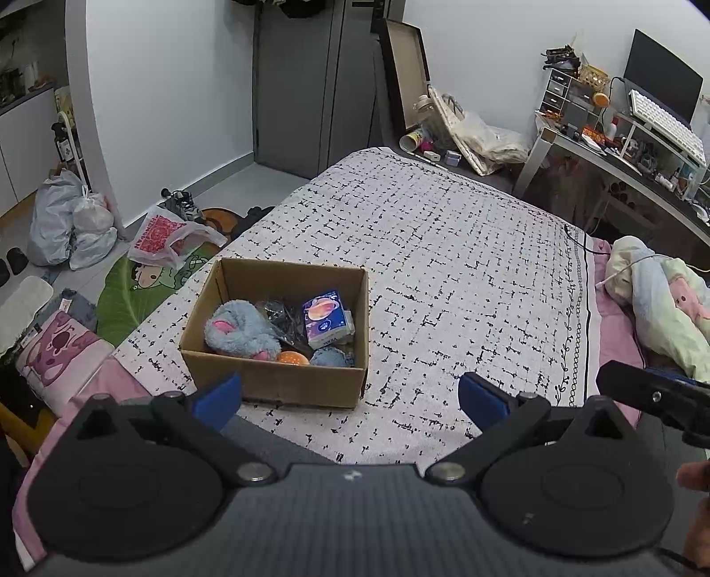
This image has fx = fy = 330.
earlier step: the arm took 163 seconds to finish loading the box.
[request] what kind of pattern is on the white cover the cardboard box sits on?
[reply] it's covered in short, broken black lines and marks.
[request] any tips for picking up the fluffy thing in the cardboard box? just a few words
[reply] grip gently, it's soft
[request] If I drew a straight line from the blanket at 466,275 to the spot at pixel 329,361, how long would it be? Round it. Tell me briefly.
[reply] About 30 cm apart.
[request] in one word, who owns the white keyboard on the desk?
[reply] unknown
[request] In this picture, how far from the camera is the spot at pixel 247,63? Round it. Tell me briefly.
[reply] 129 cm.
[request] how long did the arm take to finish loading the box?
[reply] it took 163 seconds.
